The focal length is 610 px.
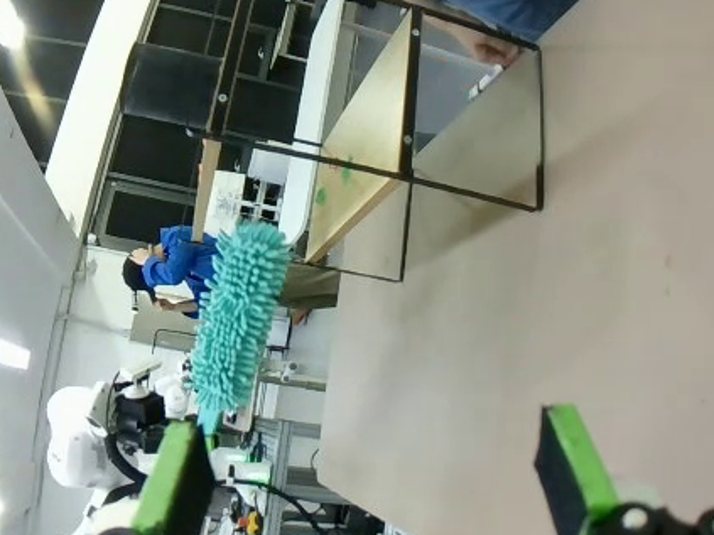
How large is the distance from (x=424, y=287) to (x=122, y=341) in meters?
4.784

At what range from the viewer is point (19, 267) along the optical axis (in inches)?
155.81

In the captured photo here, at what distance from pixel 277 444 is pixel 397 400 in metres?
1.717

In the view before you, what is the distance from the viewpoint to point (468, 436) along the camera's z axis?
66.7 centimetres

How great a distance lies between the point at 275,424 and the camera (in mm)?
2569

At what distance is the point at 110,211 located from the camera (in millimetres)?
5277

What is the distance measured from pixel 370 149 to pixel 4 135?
132.23 inches

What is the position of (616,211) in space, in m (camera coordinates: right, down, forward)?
(0.221, -0.047, 0.483)

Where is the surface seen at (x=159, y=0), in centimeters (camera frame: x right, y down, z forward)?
(-183.4, -249.1, 508.9)

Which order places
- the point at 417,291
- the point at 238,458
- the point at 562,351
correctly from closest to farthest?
the point at 562,351
the point at 417,291
the point at 238,458

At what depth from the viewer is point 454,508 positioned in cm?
65.7

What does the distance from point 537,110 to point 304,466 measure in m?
2.414

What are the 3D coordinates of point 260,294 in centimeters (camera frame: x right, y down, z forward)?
(-12.5, 3.5, 78.4)

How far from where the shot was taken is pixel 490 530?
1.885 ft

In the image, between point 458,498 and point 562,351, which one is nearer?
point 562,351

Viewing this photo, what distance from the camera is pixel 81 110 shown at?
4.888 metres

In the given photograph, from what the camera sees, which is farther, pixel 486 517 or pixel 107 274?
pixel 107 274

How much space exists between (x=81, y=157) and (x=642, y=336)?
17.277 ft

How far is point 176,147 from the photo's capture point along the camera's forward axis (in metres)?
5.477

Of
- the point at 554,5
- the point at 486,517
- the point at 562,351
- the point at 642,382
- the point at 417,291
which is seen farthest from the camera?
the point at 417,291

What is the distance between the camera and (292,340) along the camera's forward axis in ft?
16.600

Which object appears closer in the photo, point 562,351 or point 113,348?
point 562,351

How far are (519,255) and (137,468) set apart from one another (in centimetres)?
67.6
